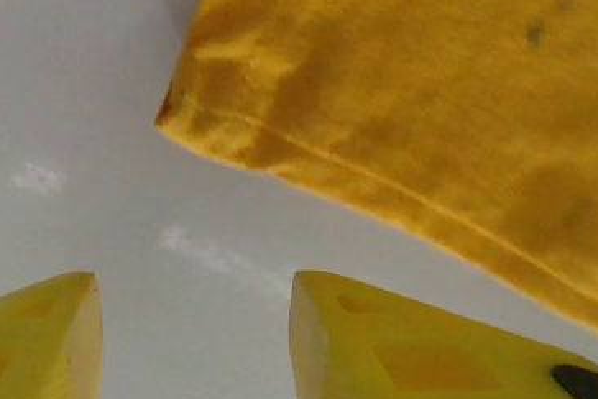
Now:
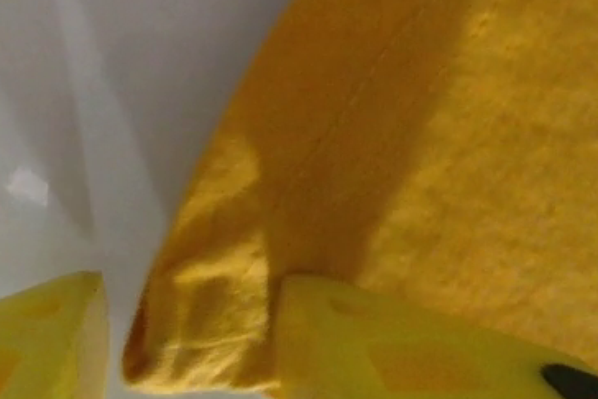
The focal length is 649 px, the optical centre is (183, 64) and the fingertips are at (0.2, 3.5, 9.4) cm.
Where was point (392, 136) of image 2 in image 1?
out of view
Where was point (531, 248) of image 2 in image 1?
[472, 24]
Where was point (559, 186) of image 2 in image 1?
out of view
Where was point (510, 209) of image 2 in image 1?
out of view
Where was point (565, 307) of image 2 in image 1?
[501, 70]
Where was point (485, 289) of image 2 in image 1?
[440, 63]
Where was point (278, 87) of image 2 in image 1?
out of view
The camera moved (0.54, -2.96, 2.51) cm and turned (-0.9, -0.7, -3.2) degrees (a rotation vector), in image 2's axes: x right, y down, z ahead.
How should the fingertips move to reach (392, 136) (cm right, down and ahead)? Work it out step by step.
Same point in image 1: out of view, so can't triangulate
Depth by eye ≈ 8.2 cm
Right of the camera = (x - centre x) * depth / focal length = (392 - 183) * 8.2 / 649 = 2.6 cm
Down from the camera = (y - centre y) * depth / focal length = (136 - 64) * 8.2 / 649 = 0.9 cm
From the fingertips = (right, down, depth) - fingertips = (2.6, 0.9, 8.2) - (0.2, 3.5, 9.4) = (2.4, -2.6, -1.2) cm
Between the fingers? no
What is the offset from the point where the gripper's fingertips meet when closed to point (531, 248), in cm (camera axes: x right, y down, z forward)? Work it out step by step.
Same point in image 1: (472, 24)
Lens distortion: small
With the camera's turn undone = (472, 24) rotated by (0.9, 0.7, 3.2) degrees = (484, 30)
Parallax in y = 30 - 248 = -218 px
Pixels from centre = 30 - 64 = -34 px
Depth = (focal length * move down - pixels from centre * move ahead) / parallax = (649 * (-2.96) - (-34) * 2.51) / (-218) = (-1921.04 - (-85.34)) / (-218) = -1835.7 / (-218) = 8.4 cm
Right of the camera = (x - centre x) * depth / focal length = (531 - 183) * 8.4 / 649 = 4.5 cm
Down from the camera = (y - centre y) * depth / focal length = (248 - 64) * 8.4 / 649 = 2.4 cm
From the fingertips = (right, down, depth) - fingertips = (4.5, 2.4, 8.4) - (0.2, 3.5, 9.4) = (4.3, -1.1, -1.0) cm
Between the fingers? maybe
